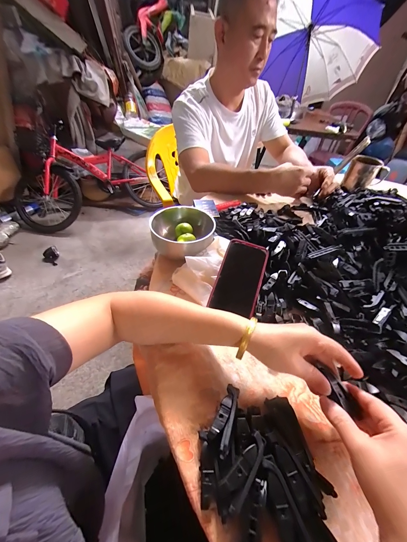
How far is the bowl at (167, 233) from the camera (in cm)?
45.9
